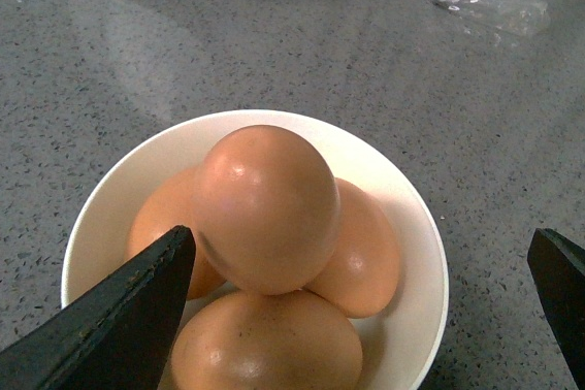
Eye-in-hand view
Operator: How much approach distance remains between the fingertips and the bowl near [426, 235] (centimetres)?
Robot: 3.5 cm
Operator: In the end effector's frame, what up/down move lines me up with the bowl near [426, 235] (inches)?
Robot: 1.2 in down
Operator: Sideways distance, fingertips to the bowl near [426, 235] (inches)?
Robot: 1.1 in right
